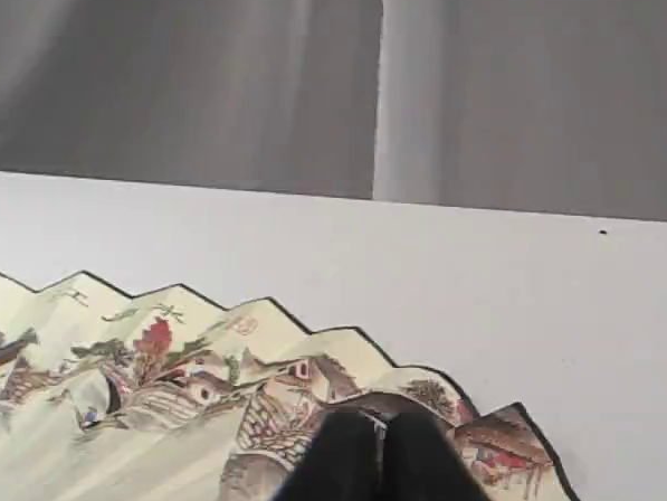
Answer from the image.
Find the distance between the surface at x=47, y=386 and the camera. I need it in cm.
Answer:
approx. 50.8 centimeters
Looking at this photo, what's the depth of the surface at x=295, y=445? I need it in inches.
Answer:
approx. 17.7 inches
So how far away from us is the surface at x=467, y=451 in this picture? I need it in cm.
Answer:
approx. 44.4 centimeters
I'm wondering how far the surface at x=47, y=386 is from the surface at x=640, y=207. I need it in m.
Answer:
approx. 0.865 meters
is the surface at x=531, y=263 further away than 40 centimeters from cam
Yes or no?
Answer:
yes
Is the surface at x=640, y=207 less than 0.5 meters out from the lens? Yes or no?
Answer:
no
